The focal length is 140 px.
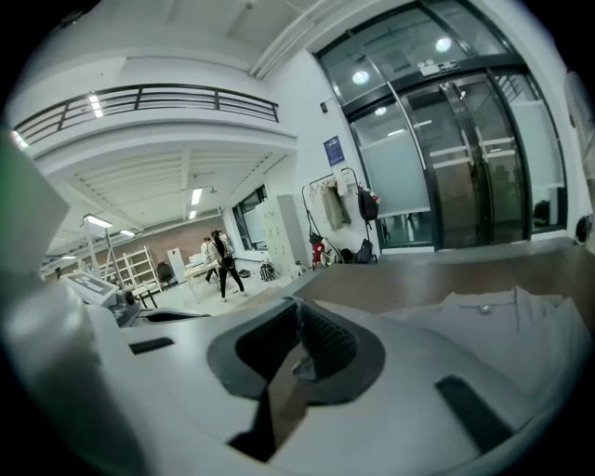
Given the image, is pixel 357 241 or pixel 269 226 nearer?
pixel 357 241

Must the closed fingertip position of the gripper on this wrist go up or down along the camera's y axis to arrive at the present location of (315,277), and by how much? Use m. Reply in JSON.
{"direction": "down", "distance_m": 0.154}

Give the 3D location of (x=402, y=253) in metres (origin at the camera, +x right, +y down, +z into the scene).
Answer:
(1.717, 0.352, 2.038)

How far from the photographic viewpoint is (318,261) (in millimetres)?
2478

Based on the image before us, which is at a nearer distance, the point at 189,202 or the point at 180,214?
the point at 189,202

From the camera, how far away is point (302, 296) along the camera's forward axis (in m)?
0.503

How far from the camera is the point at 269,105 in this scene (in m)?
2.407

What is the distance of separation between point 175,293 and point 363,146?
648.6 cm

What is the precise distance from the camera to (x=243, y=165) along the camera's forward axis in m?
3.122

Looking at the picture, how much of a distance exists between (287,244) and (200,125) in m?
2.492

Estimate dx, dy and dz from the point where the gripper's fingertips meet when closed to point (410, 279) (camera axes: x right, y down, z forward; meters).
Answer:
(0.374, 0.103, 0.275)

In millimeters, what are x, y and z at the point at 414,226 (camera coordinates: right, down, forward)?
(1847, -97, 1897)

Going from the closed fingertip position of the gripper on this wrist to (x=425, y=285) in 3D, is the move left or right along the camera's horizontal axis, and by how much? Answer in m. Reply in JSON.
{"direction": "right", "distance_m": 0.382}

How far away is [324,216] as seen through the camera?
2.048 meters

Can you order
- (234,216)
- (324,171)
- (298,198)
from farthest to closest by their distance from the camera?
(234,216)
(298,198)
(324,171)

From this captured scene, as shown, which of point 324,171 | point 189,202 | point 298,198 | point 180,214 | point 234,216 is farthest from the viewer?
point 234,216

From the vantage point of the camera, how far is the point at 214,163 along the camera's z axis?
8.144 feet

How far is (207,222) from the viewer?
19.570ft

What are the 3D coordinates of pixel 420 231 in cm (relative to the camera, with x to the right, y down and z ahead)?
(193.7, -0.7, 184.0)

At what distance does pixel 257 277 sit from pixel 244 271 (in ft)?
2.265

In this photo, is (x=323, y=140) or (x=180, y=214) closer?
(x=323, y=140)

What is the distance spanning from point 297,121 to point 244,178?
2483 millimetres

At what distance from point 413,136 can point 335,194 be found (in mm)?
1476

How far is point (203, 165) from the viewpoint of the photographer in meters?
2.349

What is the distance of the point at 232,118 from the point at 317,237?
2.376m

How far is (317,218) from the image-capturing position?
2.562 m

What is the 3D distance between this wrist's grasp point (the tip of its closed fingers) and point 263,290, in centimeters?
297.9
